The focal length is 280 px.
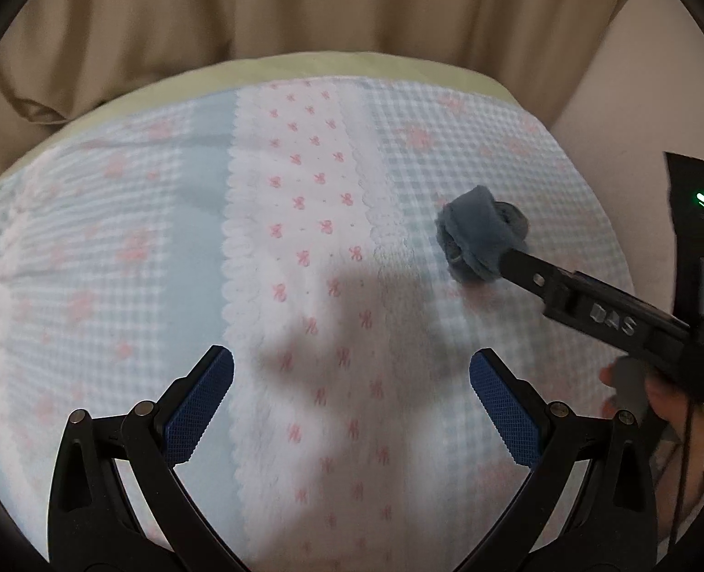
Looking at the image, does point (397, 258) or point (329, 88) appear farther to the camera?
point (329, 88)

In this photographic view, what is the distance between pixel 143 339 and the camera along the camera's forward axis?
0.19 metres

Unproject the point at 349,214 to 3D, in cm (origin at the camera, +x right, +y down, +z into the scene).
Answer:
(-0.2, -6.4, 24.8)

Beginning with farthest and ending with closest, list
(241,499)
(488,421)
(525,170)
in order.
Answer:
(525,170) → (488,421) → (241,499)

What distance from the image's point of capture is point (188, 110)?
0.916 ft

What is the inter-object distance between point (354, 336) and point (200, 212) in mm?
183

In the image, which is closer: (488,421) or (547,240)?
(488,421)

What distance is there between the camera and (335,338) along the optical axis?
21.3 cm

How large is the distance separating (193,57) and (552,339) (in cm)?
70.2

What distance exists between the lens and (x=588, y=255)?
0.875 feet

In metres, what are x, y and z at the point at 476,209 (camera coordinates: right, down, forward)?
(0.103, -0.062, 0.211)

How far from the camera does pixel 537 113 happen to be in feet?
1.52

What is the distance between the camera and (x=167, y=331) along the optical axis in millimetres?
197

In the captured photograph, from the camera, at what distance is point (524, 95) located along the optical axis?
43.9 cm

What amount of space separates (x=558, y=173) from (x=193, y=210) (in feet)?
1.58

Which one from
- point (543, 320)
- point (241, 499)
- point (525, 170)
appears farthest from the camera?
point (525, 170)

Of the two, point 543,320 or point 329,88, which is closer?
point 543,320

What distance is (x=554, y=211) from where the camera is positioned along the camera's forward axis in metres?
0.28

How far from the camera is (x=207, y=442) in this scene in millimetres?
173

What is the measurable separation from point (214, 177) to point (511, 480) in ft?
1.35

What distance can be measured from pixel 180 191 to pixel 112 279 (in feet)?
0.38

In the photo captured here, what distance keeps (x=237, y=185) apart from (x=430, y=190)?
0.19 m

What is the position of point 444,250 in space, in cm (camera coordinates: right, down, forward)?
(8.5, -3.2, 24.5)
